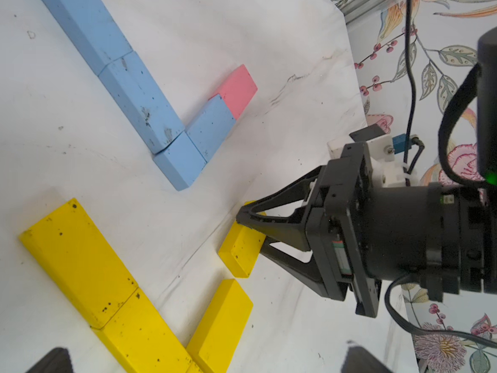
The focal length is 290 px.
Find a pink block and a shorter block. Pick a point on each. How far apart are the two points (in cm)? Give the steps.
Pink block: at (235, 87), depth ≈ 27.0 cm
Shorter block: at (220, 330), depth ≈ 20.4 cm
Difference across the image ≈ 18.8 cm
Depth difference = 27.0 − 20.4 = 6.6 cm
Distance = √(difference across the image² + depth difference²) = √(18.8² + 6.6²) = 19.9 cm
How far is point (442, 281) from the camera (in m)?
0.141
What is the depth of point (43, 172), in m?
0.157
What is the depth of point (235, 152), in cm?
27.6
